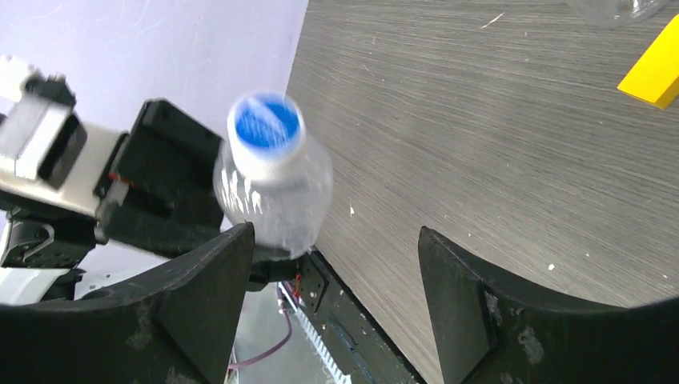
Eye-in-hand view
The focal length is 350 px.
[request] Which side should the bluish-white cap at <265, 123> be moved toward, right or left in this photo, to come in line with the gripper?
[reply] right
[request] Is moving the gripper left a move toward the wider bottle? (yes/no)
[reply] yes
